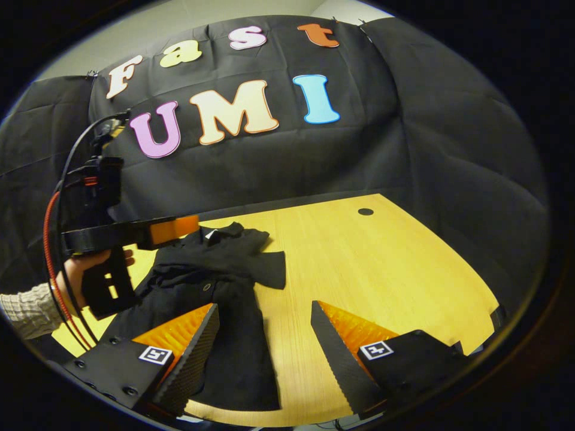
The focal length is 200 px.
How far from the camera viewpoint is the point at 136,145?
0.724 m

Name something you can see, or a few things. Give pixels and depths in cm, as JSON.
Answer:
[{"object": "sleeve", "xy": [262, 272], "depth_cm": 37.5}]

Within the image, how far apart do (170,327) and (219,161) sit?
2.794 feet

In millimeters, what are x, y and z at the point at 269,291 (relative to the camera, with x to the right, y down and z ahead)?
(-31, 161, 345)

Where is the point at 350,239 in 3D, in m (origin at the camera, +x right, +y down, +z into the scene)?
(0.160, 0.065, 0.482)

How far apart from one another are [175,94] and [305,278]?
1011 millimetres

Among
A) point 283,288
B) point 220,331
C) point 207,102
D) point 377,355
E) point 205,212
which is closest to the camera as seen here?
point 377,355

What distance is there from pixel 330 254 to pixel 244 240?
20.8 centimetres

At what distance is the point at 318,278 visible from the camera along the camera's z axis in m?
0.364

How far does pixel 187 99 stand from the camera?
2.235 ft

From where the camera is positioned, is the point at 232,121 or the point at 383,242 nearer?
the point at 383,242

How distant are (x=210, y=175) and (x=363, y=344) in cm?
90.9

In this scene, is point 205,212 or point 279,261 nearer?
point 279,261

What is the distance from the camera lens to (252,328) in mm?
244

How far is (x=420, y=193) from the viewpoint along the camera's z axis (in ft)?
2.911

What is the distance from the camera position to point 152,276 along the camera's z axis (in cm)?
34.9

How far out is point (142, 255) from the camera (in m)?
0.504

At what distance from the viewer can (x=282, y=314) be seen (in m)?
0.289
